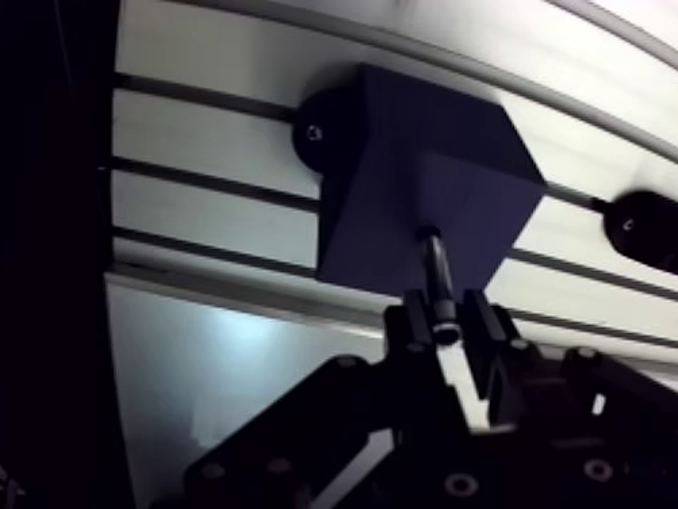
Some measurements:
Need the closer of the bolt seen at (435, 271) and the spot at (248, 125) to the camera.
The bolt seen at (435, 271)

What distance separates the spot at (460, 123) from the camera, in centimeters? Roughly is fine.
21 centimeters

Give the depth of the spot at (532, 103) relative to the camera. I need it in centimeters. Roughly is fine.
24 centimeters

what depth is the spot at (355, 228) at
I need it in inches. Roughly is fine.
8 inches

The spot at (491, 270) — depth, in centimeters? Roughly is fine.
22 centimeters

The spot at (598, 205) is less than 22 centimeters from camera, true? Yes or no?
No

